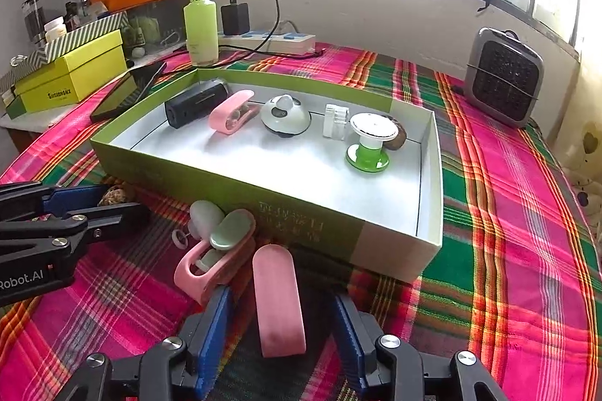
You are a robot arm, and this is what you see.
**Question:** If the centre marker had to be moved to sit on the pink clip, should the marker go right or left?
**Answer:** left

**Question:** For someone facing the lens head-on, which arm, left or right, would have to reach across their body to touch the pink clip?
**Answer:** left

